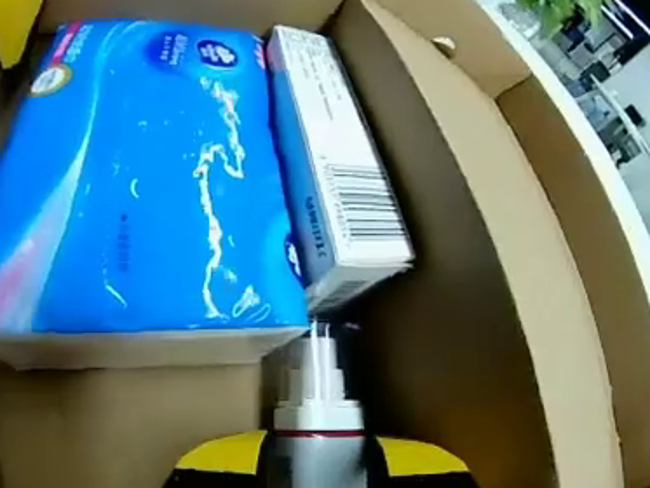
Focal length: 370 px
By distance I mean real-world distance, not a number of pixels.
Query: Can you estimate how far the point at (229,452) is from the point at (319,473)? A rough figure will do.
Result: 3 centimetres
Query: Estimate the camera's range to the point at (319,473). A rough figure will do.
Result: 9 centimetres
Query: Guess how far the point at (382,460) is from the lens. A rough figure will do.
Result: 8 centimetres
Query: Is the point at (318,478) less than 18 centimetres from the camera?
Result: yes
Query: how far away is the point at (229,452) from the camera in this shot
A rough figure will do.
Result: 9 centimetres
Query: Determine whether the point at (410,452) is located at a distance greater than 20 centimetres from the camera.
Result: no
